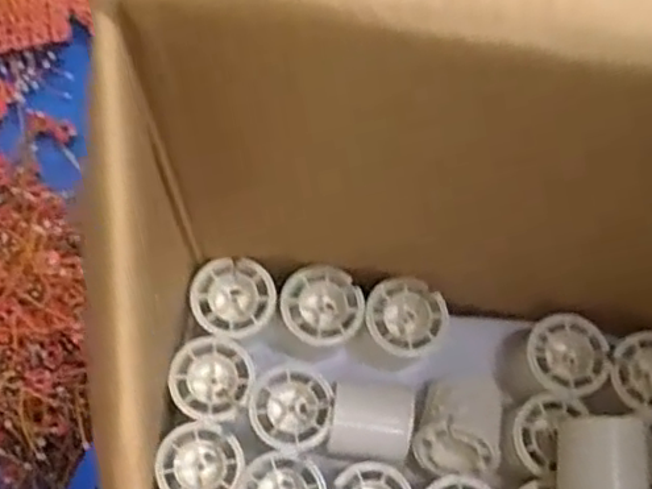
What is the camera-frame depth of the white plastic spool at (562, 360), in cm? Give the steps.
Edges: (525, 353), (609, 353)
Real size across the view ~ 5.7 cm
Size in pixels = 609 - 525 = 84 px
Focal length ~ 780 px
Distance from the camera = focal length * real size / size in pixels = 780 * 5.7 / 84 = 52.9 cm
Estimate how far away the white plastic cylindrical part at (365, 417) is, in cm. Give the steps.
Edges: (331, 422), (414, 422)
Real size across the view ~ 5.5 cm
Size in pixels = 414 - 331 = 83 px
Distance from the camera = focal length * real size / size in pixels = 780 * 5.5 / 83 = 51.7 cm
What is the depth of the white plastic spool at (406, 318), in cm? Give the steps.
Edges: (364, 316), (449, 316)
Real size across the view ~ 5.8 cm
Size in pixels = 449 - 364 = 85 px
Distance from the camera = focal length * real size / size in pixels = 780 * 5.8 / 85 = 53.2 cm
